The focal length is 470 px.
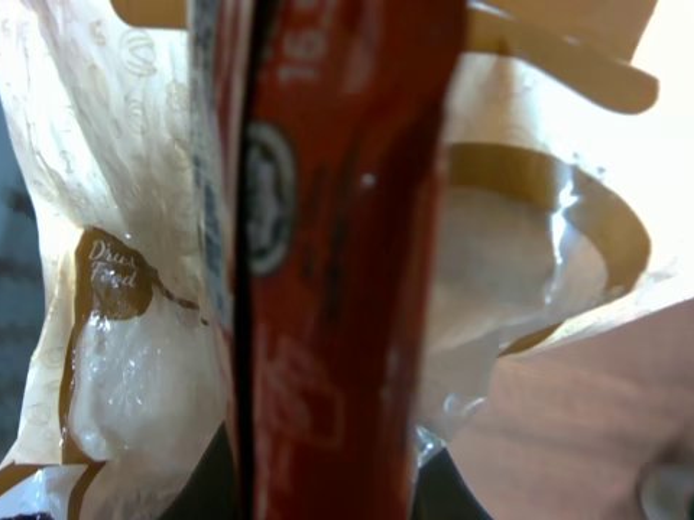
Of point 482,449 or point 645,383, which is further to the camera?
point 645,383

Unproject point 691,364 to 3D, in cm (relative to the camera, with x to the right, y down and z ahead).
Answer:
(36.9, 11.3, 52.6)

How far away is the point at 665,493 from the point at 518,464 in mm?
146

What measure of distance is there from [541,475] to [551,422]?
54mm

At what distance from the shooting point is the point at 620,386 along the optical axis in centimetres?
51.2

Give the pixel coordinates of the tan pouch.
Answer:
(112, 188)

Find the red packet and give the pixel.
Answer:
(336, 289)

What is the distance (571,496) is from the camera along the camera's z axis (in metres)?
0.486

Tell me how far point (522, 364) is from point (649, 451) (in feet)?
0.521

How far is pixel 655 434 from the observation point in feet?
1.667

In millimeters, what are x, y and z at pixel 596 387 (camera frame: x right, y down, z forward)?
(260, 134, 508)

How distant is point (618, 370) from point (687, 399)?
80mm

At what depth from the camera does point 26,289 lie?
1.356 feet

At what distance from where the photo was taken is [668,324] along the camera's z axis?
53.0cm

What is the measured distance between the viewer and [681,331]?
20.90 inches

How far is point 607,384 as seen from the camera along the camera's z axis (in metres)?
0.510

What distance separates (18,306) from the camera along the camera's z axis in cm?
41.1

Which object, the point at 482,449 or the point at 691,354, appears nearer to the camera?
the point at 482,449
